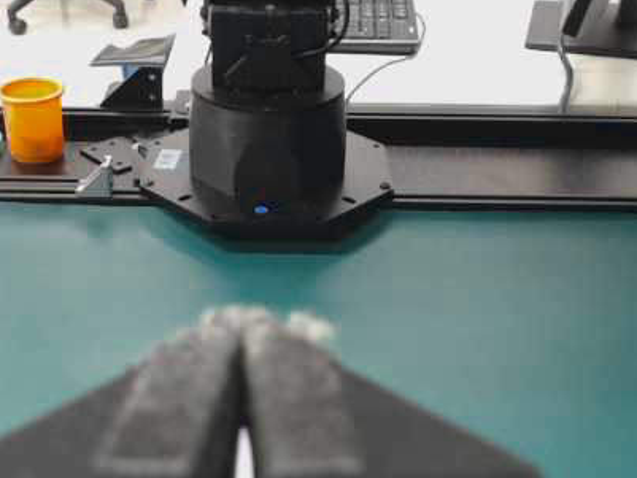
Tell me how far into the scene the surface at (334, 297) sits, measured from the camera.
The camera is 0.702 meters from the surface at (334, 297).
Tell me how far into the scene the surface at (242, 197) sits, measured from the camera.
The camera is 0.771 meters from the surface at (242, 197).
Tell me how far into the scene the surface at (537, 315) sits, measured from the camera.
The camera is 0.698 meters from the surface at (537, 315).
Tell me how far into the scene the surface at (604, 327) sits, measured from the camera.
The camera is 0.689 meters from the surface at (604, 327).
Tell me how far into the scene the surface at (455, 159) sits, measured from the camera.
The camera is 0.918 meters from the surface at (455, 159).
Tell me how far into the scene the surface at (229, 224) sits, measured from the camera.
The camera is 0.749 meters from the surface at (229, 224).
